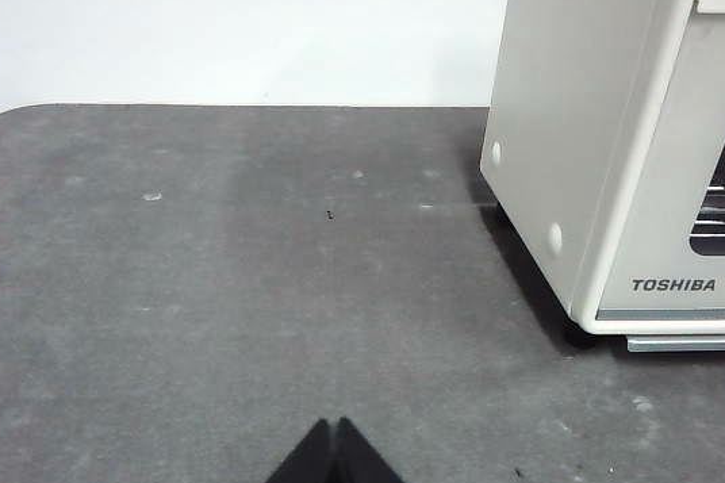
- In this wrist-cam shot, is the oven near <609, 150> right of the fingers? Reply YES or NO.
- YES
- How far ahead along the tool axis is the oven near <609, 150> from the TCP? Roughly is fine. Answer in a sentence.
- The oven near <609, 150> is 7 inches ahead.
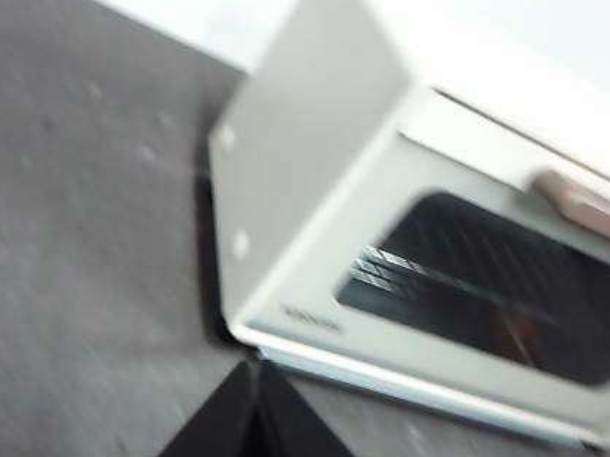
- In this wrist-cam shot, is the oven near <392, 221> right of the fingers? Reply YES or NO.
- YES
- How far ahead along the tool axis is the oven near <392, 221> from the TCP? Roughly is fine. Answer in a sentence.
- The oven near <392, 221> is 8 inches ahead.
